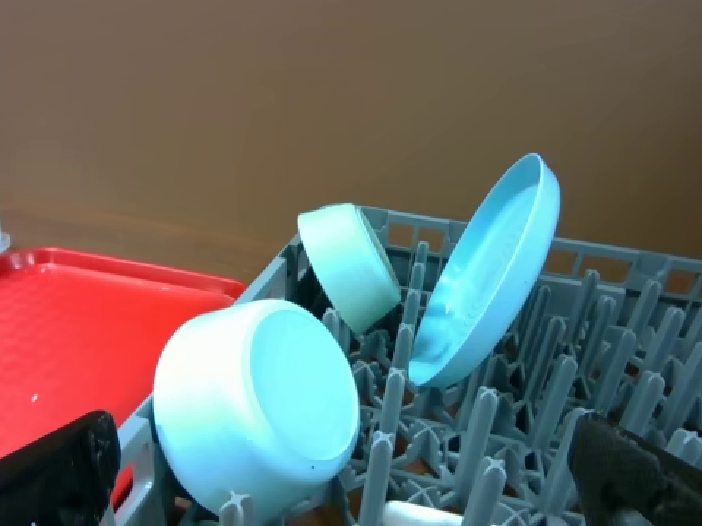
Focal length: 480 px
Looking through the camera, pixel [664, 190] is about 54.5 centimetres away.
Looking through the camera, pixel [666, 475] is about 6.9 centimetres away.
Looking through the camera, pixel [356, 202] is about 62.2 centimetres away.
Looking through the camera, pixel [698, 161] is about 52.7 centimetres away.
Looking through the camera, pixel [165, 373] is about 22.7 centimetres away.
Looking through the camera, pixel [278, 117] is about 60.0 centimetres away.
